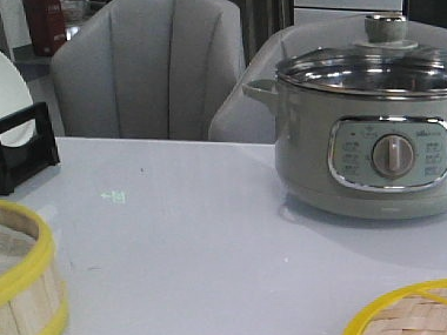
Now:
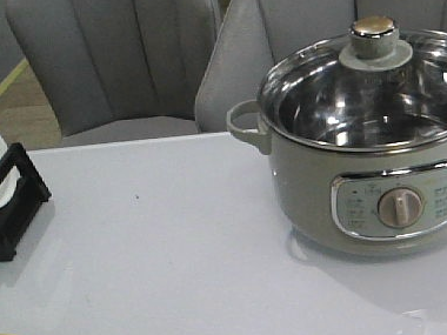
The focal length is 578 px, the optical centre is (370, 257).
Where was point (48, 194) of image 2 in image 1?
[57, 160]
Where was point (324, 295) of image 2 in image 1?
[308, 242]
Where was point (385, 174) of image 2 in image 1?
[382, 119]
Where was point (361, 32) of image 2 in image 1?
[375, 17]
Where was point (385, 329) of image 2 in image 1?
[365, 268]
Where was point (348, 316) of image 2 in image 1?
[330, 257]
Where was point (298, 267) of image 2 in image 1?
[286, 224]
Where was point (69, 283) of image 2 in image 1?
[60, 214]
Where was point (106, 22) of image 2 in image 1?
[140, 89]
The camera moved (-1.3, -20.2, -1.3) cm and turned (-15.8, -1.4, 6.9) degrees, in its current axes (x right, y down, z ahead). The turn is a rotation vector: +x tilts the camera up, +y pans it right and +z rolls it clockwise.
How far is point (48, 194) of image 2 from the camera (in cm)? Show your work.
Match in image 1: (57, 160)
Lens distortion: small
With the camera's turn undone = (57, 160) rotated by (15.8, 1.4, -6.9) degrees = (31, 29)
Shift in y = 29 - 194 = -165 px
Pixels from centre = 29 - 257 = -228 px
Depth = (focal length · move down - pixels from centre · move ahead) / shift = (578 · (-20.2) - (-228) · (-1.3)) / (-165) = (-11675.6 - 296.4) / (-165) = -11972 / (-165) = 72.6 cm
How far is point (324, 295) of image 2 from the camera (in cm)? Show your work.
Match in image 1: (308, 242)
Lens distortion: small
With the camera's turn undone = (308, 242) rotated by (15.8, 1.4, -6.9) degrees = (309, 85)
Shift in y = 85 - 295 = -210 px
Pixels from centre = 85 - 257 = -172 px
Depth = (focal length · move down - pixels from centre · move ahead) / shift = (578 · (-20.2) - (-172) · (-1.3)) / (-210) = (-11675.6 - 223.6) / (-210) = -11899.2 / (-210) = 56.7 cm
